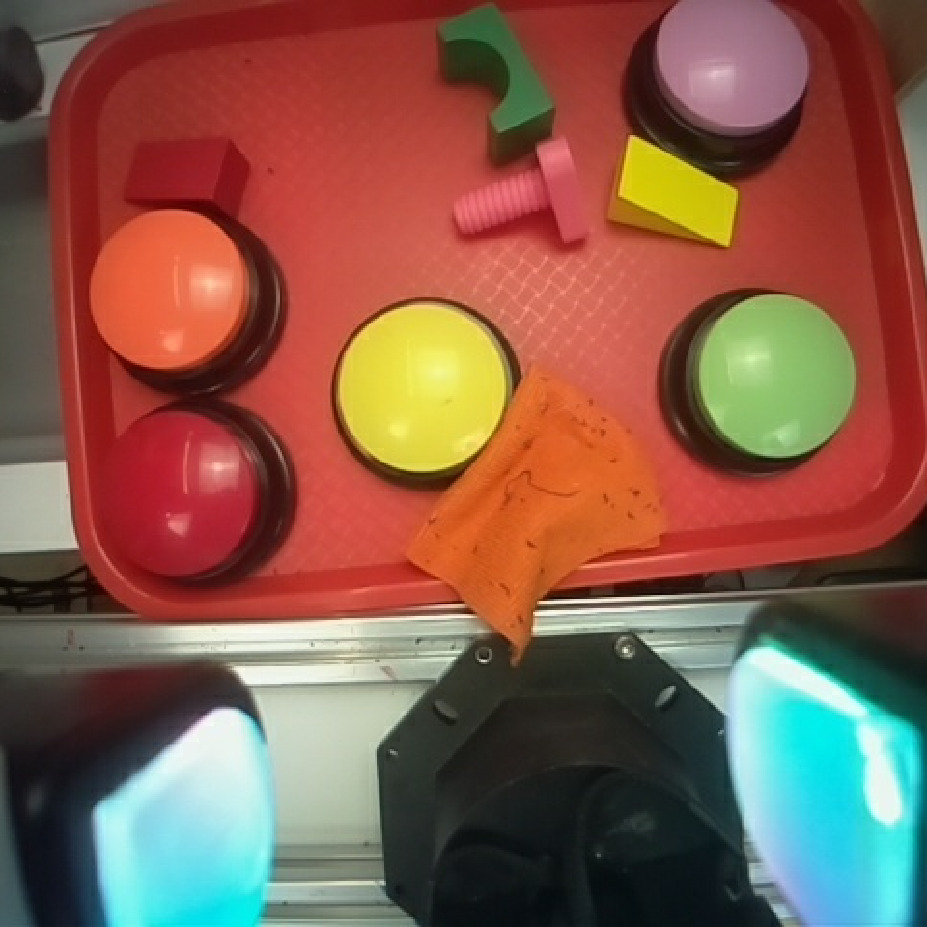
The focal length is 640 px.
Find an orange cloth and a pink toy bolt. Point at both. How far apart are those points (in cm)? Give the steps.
Orange cloth: at (539, 508), depth ≈ 26.6 cm
Pink toy bolt: at (522, 197), depth ≈ 28.6 cm
Offset in the image plane ≈ 14.0 cm
Depth offset = 28.6 - 26.6 = 2.0 cm
Straight-line distance = sqrt(offset in the image plane^2 + depth offset^2) = sqrt(14.0^2 + 2.0^2) = 14.1 cm
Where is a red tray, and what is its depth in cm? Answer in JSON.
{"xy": [346, 213], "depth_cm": 30.6}
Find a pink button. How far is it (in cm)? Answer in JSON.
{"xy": [730, 62], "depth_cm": 27.3}
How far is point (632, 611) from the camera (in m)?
0.296
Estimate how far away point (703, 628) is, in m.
0.298
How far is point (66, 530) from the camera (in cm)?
30.9
